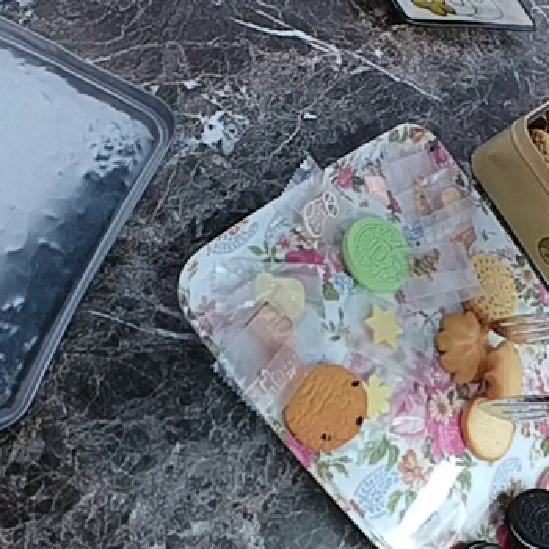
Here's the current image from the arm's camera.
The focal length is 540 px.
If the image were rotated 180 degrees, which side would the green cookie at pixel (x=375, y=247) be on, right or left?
left
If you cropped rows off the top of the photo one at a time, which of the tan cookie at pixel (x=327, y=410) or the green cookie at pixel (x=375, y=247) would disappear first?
the green cookie
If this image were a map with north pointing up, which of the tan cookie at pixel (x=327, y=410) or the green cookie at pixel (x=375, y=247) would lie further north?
the green cookie
